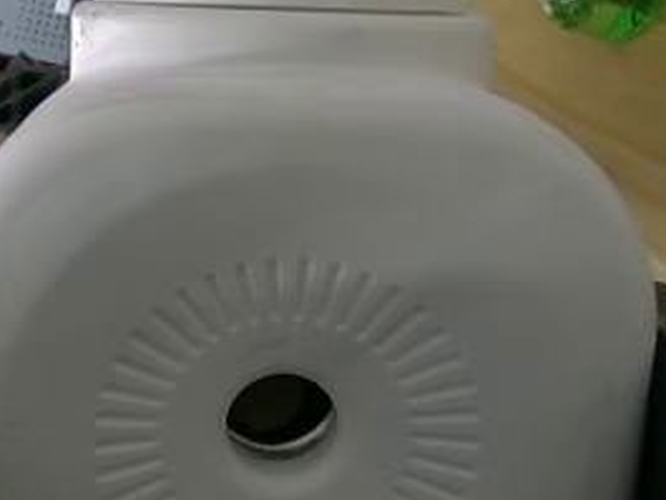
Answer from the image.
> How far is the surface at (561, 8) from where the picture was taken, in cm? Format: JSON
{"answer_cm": 41.1}
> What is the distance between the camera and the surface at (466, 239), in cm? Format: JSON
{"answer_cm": 7.3}
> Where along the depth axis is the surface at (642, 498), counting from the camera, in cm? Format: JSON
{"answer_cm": 8.4}
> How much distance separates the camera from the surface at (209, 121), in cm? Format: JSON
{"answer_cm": 6.9}
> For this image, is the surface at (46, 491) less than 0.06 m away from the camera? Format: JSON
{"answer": false}
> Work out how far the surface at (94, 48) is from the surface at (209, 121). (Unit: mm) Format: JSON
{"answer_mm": 15}
